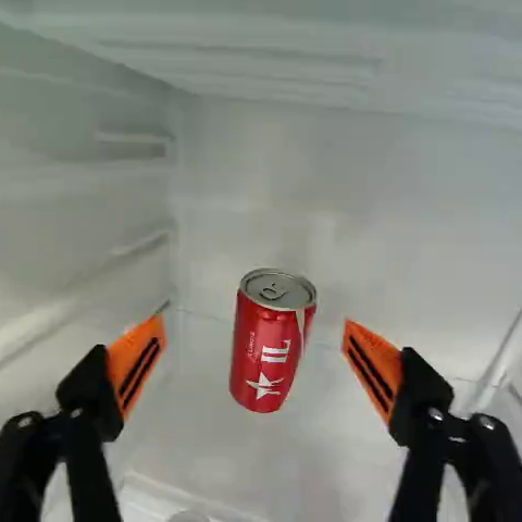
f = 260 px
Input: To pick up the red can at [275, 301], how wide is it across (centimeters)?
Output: 5.0 centimeters
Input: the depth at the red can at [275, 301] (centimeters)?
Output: 16.9 centimeters
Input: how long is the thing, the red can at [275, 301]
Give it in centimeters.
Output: 10.7 centimeters
